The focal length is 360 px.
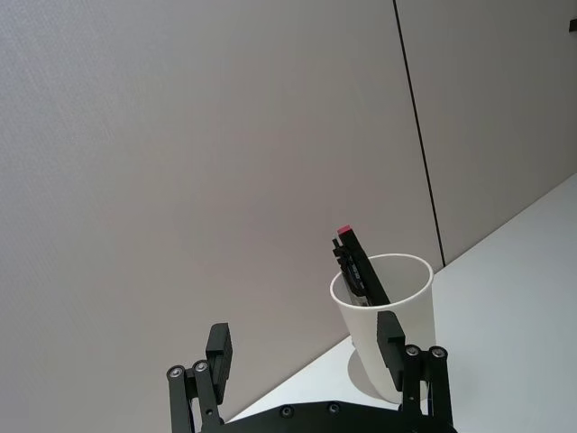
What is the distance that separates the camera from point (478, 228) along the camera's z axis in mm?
524

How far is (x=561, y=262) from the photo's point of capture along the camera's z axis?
438 mm

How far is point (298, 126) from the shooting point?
0.358 meters

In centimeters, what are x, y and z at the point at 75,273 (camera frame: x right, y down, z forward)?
(-16.5, 4.8, 27.0)

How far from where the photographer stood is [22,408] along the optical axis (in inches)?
10.25

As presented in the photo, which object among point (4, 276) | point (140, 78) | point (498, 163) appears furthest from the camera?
point (498, 163)

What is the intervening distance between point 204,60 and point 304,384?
1.069 ft

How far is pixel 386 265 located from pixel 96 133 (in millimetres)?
275

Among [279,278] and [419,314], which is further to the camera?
[279,278]

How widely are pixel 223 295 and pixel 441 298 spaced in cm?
26.3

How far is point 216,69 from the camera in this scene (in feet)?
1.022

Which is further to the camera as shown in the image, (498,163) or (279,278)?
(498,163)

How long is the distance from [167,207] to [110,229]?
47 mm

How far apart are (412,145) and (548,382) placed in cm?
27.6

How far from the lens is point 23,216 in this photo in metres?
0.251

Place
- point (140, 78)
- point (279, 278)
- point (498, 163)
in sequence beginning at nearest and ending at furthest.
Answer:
1. point (140, 78)
2. point (279, 278)
3. point (498, 163)

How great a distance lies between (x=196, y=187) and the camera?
312 mm

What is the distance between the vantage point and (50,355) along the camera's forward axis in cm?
26.6

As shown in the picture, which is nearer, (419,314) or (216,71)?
(419,314)

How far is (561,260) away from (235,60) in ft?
1.483

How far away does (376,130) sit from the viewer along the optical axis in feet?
1.343

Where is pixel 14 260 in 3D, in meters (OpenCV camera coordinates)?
(-0.196, 0.035, 0.250)

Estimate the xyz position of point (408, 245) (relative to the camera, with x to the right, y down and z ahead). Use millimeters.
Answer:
(151, 44, 453)
